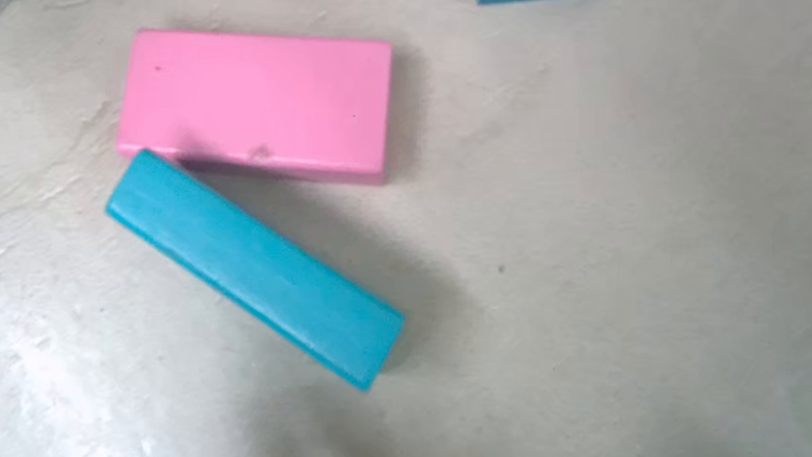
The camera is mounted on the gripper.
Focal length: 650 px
How wide is the pink block located at (228, 99), so I know how far to open the claw? Measure in m.
0.028

The small teal block located at (165, 203), length end to end? Measure in m.
0.063

What depth would a depth sensor at the camera report for the small teal block located at (165, 203)? Measure in m.
0.133

How far into the scene is the pink block located at (228, 99), counting from the camera? Measure in m.
0.145

Distance between the small teal block located at (165, 203) and the pink block located at (228, 99) please
Measure in m.
0.026

